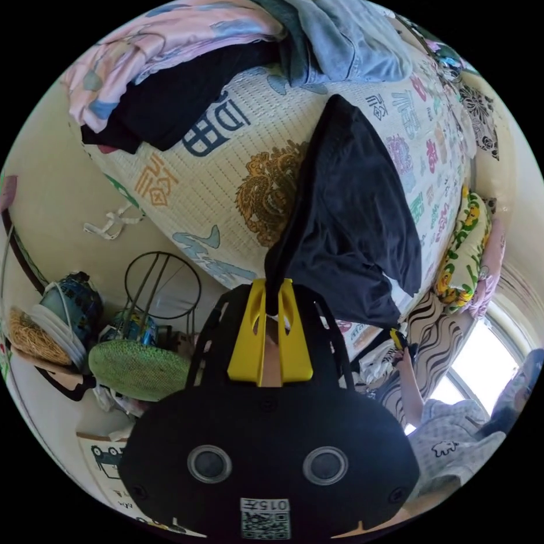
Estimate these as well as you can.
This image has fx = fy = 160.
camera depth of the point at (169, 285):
23 inches
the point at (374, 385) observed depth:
26 inches
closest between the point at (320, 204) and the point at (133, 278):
the point at (320, 204)
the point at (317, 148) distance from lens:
6 inches
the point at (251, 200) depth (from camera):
7 inches
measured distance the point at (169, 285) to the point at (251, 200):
23 inches
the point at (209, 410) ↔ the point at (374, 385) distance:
40 inches
